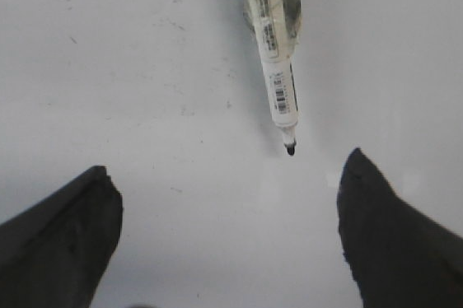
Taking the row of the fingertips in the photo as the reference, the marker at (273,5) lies above it.
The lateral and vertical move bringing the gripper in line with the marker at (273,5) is 1 inch right and 2 inches up.
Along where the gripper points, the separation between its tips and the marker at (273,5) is 4 inches.
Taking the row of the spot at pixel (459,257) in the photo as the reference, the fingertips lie above it.
